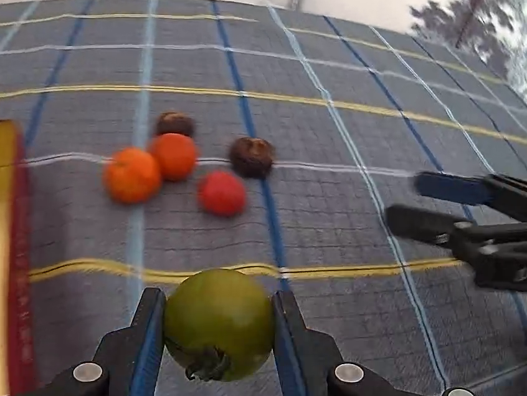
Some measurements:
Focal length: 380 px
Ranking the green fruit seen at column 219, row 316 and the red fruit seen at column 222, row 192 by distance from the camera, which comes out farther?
red fruit
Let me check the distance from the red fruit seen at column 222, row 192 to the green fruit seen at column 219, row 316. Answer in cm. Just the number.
17.0
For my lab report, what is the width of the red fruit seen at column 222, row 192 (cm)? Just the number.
3.4
